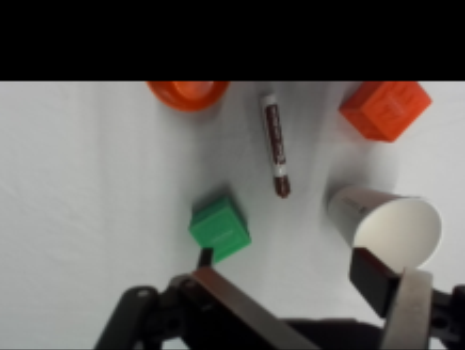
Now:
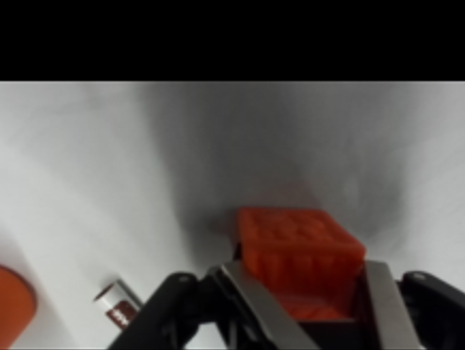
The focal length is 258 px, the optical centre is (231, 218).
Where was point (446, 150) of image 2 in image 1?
[451, 91]
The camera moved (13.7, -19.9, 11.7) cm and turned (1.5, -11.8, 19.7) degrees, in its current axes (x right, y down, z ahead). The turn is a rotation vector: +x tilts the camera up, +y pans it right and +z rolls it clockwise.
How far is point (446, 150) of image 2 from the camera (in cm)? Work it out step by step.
Same point in image 1: (451, 91)
Lens distortion: small
With the camera's turn undone = (451, 91) rotated by (-1.5, 11.8, -19.7) degrees = (484, -15)
Shift in y = -15 - 150 = -165 px
Pixels from centre = -15 - 218 = -233 px
Depth = (focal length * move down - pixels from centre * move ahead) / shift = (258 * (-19.9) - (-233) * 11.7) / (-165) = (-5134.2 - (-2726.1)) / (-165) = -2408.1 / (-165) = 14.6 cm
